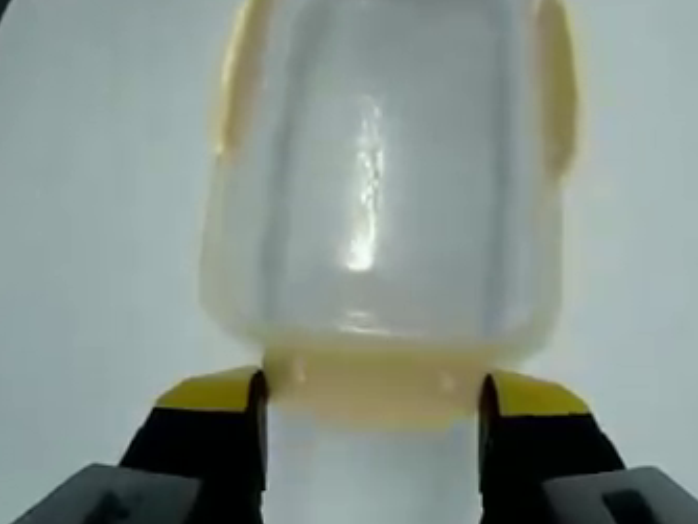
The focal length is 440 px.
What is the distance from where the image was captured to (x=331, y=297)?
187 millimetres

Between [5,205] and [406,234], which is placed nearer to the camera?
[406,234]

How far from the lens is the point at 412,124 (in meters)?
0.19

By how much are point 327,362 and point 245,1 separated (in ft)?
0.65

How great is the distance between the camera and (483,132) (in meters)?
0.19

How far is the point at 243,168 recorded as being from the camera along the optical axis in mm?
199

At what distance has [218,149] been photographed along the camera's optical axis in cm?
20.3

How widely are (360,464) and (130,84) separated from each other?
22.6cm

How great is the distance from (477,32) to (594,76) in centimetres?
7.0

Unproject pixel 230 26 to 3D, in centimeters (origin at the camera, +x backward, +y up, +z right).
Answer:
(-20.9, 12.5, -6.6)

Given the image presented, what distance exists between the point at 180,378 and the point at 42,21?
253 mm

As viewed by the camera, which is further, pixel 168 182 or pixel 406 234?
pixel 168 182

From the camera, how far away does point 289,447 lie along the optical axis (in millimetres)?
190

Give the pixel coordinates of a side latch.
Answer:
(559, 80)

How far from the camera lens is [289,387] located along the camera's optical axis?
0.12 m

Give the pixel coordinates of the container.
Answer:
(391, 134)

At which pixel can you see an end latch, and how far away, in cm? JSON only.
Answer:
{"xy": [375, 389], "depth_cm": 12.6}

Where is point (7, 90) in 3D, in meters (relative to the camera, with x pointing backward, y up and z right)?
(-0.215, 0.100, -0.232)

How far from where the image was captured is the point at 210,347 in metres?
0.20
